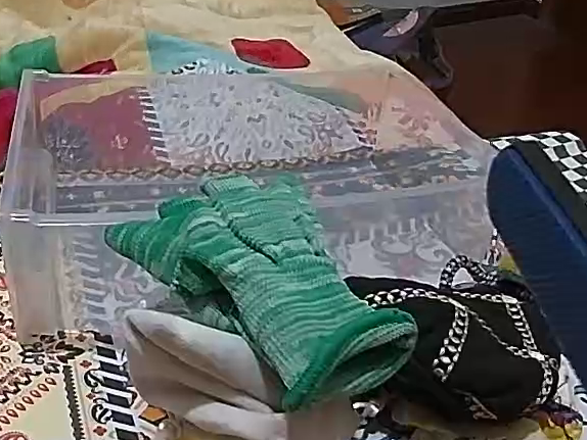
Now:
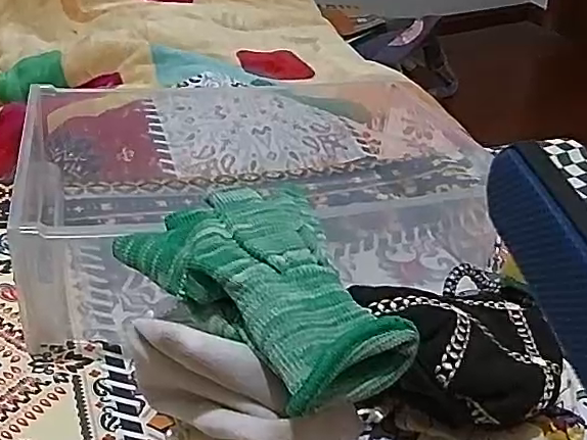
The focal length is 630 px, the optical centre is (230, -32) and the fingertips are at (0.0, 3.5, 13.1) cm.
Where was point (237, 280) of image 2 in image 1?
[232, 270]
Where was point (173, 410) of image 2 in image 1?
[166, 403]
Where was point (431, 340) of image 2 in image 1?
[429, 333]
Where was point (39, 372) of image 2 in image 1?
[29, 362]
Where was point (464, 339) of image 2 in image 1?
[463, 333]
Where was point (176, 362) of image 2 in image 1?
[170, 355]
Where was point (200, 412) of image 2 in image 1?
[194, 406]
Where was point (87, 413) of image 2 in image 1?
[77, 405]
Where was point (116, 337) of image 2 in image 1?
[108, 327]
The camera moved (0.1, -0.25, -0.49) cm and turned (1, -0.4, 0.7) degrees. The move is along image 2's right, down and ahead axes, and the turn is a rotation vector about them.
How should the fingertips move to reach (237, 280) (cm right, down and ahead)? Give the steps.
Match in image 1: (232, 270)
Lens distortion: too large to triangulate
Depth by eye ≈ 18.5 cm
Right of the camera ≈ 0.2 cm
Down from the camera ≈ 10.1 cm
From the fingertips = (right, down, depth) − fingertips = (0.2, 10.1, 18.5) − (0.0, 3.5, 13.1) = (0.2, 6.6, 5.4) cm
Between the fingers? no
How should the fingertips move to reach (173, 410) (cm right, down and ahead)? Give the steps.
Match in image 1: (166, 403)
Lens distortion: too large to triangulate
Depth by eye ≈ 17.0 cm
Right of the camera ≈ -1.9 cm
Down from the camera ≈ 14.7 cm
From the fingertips = (right, down, depth) − fingertips = (-1.9, 14.7, 17.0) − (0.0, 3.5, 13.1) = (-1.9, 11.2, 3.9) cm
Between the fingers? no
